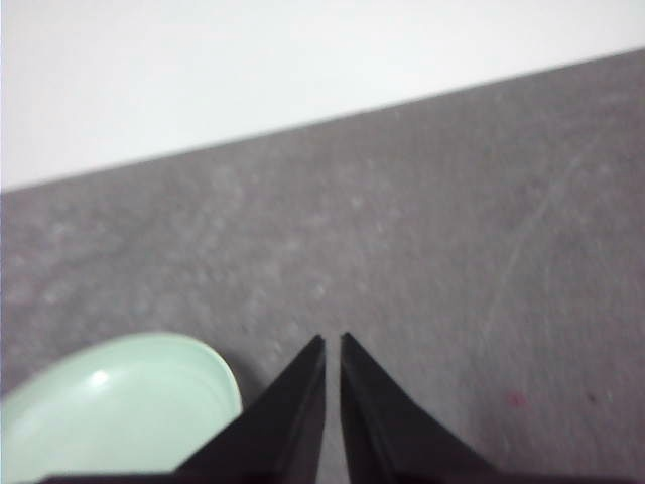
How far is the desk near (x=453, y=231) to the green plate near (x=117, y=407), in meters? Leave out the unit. 0.289
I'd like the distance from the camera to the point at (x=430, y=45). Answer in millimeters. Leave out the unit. 633
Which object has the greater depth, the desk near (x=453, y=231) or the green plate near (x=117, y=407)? desk
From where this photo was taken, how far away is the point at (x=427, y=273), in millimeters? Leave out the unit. 351
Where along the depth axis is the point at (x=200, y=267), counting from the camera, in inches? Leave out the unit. 17.4
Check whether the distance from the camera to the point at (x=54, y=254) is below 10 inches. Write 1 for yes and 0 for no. 0
